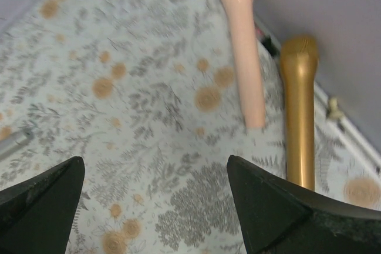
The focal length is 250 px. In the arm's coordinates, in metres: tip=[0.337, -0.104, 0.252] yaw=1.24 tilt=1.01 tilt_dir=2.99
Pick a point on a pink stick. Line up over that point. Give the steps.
Pink stick: at (245, 57)
Going straight down, the gripper lands at: (202, 159)
Error right in the image ≈ 0.068 m
Error up in the image ≈ 0.142 m
Image right, in the arm's axes = (cos(yaw), sin(yaw)) = (cos(1.24), sin(1.24)) = (0.325, 0.946)
Image up, in the arm's axes = (-sin(yaw), cos(yaw)) = (-0.946, 0.325)
Move = error right * image right + error up * image up = 0.068 * (0.325, 0.946) + 0.142 * (-0.946, 0.325) = (-0.112, 0.110) m
Target = tip + move = (0.337, -0.104) + (-0.112, 0.110) = (0.225, 0.006) m
Length of the move = sqrt((-0.112)^2 + 0.110^2) = 0.157 m
Lined up before the move (within 0.02 m)? 0.157 >= 0.02, so no
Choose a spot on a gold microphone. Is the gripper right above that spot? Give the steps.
Gold microphone: at (300, 110)
Going straight down, the gripper lands at: (202, 159)
Error right in the image ≈ 0.132 m
Error up in the image ≈ 0.063 m
Image right, in the arm's axes = (cos(yaw), sin(yaw)) = (cos(1.24), sin(1.24)) = (0.325, 0.946)
Image up, in the arm's axes = (-sin(yaw), cos(yaw)) = (-0.946, 0.325)
Move = error right * image right + error up * image up = 0.132 * (0.325, 0.946) + 0.063 * (-0.946, 0.325) = (-0.017, 0.145) m
Target = tip + move = (0.337, -0.104) + (-0.017, 0.145) = (0.320, 0.041) m
Length of the move = sqrt((-0.017)^2 + 0.145^2) = 0.146 m
Lined up (within 0.02 m)? 0.146 >= 0.02, so no
